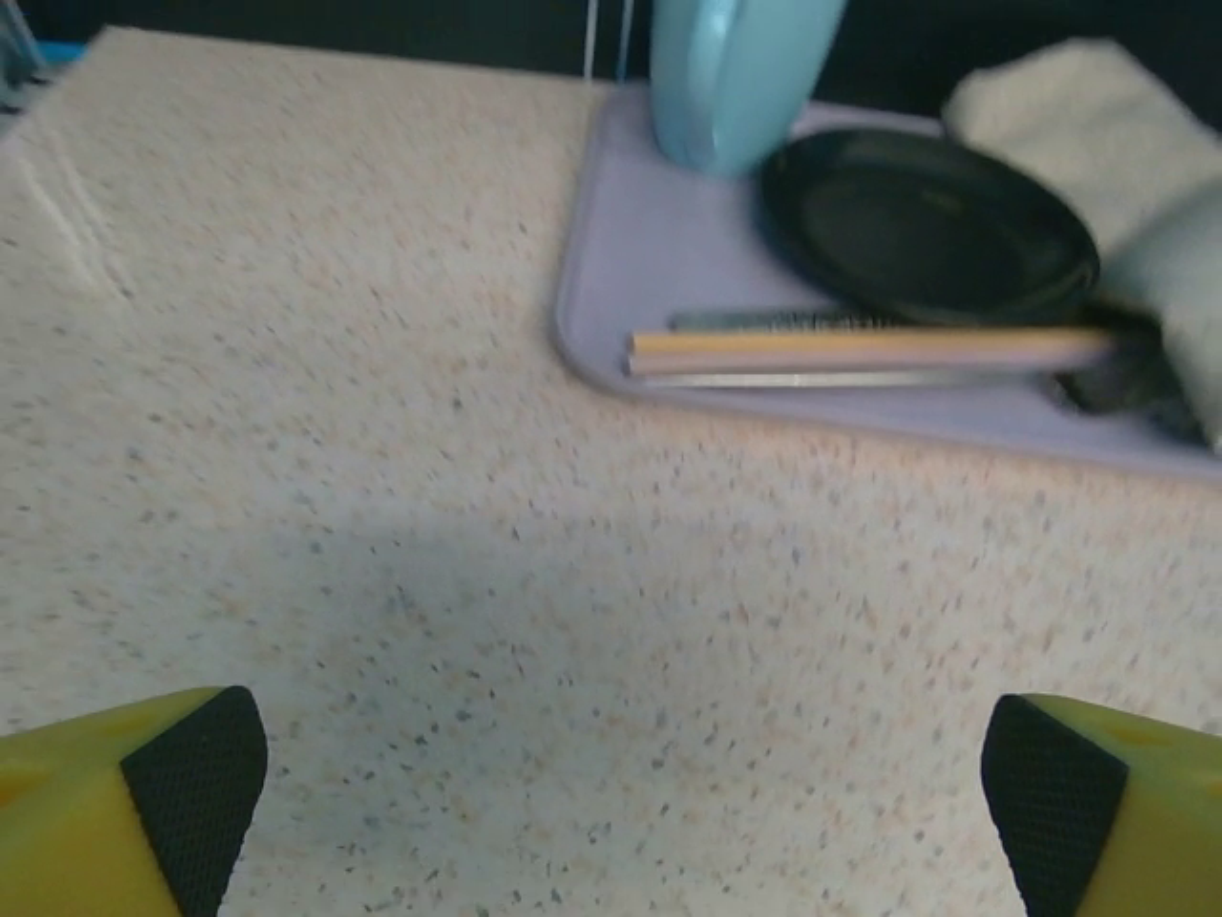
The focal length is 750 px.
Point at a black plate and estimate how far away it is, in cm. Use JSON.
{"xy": [927, 218], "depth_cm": 33.9}
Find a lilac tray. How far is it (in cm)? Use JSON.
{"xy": [650, 287], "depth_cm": 30.3}
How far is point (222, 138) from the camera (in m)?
0.347
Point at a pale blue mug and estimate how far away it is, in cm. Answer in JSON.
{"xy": [736, 79], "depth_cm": 31.6}
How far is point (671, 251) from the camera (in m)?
0.319
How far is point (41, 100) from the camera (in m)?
0.350
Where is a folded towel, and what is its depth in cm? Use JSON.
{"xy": [1108, 134], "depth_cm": 36.0}
